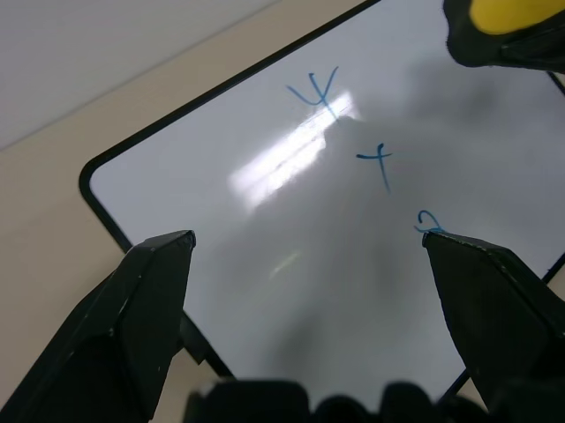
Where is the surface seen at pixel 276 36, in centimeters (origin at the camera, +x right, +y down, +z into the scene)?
(-0.3, -10.1, 19.8)

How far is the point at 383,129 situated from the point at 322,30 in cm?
6.9

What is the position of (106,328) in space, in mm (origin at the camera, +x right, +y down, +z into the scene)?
(-30, 20, 58)

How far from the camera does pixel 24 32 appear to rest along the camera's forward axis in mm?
176

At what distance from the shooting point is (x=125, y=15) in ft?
0.623

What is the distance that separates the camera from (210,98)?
0.180 metres

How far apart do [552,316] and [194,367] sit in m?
0.137

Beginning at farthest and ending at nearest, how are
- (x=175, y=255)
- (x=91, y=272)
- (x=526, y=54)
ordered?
(x=91, y=272)
(x=526, y=54)
(x=175, y=255)

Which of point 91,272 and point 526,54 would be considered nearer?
point 526,54

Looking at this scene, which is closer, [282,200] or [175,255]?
[175,255]

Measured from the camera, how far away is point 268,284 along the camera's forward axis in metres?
0.167

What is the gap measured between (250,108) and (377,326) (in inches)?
5.08

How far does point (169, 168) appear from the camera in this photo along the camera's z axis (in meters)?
0.166

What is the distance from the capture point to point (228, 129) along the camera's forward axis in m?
0.177

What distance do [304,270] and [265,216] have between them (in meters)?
0.033

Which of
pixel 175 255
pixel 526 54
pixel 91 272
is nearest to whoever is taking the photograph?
pixel 175 255

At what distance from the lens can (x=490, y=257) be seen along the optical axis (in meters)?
0.074

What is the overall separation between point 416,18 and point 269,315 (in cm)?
20.2

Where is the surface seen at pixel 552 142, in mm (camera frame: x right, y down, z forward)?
(175, -46, 222)

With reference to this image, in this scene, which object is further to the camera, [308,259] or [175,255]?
[308,259]

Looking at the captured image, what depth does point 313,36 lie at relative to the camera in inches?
7.88

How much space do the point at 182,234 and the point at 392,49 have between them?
0.590ft

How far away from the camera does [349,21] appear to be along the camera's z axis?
0.679 ft
